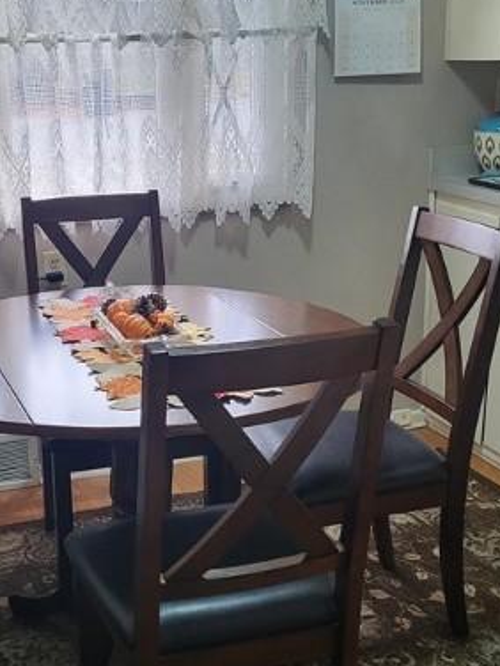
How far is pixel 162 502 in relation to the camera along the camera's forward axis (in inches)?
57.7

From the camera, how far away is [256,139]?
3.21 meters

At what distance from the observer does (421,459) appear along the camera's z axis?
224 centimetres

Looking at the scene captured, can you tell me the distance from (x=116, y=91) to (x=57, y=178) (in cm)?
32

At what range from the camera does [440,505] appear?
2.29 metres

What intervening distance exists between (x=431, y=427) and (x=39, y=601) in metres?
1.78

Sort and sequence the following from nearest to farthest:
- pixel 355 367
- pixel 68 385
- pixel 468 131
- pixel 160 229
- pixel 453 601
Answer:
pixel 355 367 → pixel 68 385 → pixel 453 601 → pixel 160 229 → pixel 468 131

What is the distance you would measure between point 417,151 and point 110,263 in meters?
1.25

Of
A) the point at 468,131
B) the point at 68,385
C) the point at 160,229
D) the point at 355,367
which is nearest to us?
the point at 355,367

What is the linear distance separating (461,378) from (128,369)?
814mm

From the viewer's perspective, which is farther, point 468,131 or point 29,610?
point 468,131

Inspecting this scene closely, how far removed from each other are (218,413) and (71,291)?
1.28m

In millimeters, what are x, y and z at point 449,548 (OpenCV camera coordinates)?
(468, 510, 2332)

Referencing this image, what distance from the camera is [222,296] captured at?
2578mm

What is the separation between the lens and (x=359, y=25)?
330 cm

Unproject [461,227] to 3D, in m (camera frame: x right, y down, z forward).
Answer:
(0.50, -0.25, 2.40)

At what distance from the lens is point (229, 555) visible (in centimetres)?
175

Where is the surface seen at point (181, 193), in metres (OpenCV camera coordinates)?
(-0.22, -0.44, 3.15)

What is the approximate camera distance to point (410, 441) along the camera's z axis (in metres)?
2.30

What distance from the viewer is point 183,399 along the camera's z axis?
140 cm

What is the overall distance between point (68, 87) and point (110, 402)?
146 centimetres

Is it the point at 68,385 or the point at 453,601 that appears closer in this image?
the point at 68,385

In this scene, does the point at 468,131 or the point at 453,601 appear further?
the point at 468,131
